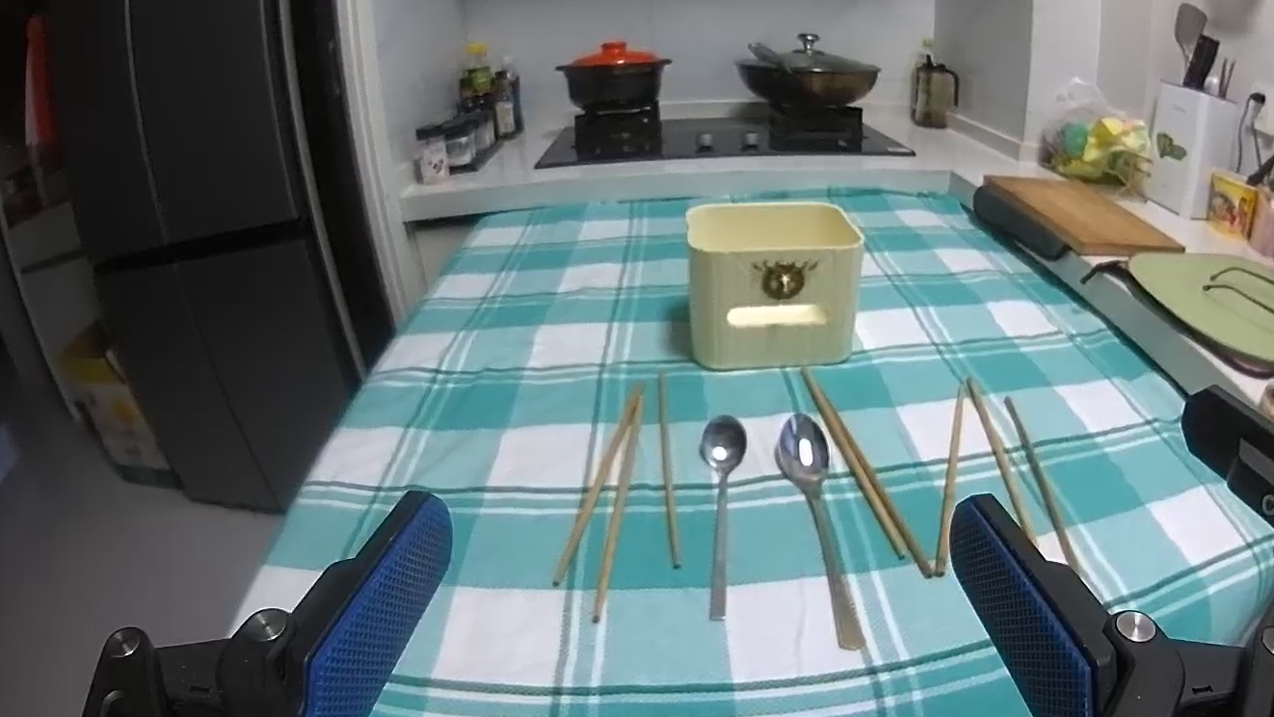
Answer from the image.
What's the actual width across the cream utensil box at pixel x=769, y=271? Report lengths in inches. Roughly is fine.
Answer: 6
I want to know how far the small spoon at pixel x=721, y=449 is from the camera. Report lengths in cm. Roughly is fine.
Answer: 45
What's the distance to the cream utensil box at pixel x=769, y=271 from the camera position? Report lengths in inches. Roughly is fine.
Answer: 21
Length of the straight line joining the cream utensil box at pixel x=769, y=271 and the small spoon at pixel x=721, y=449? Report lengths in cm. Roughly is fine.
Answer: 17
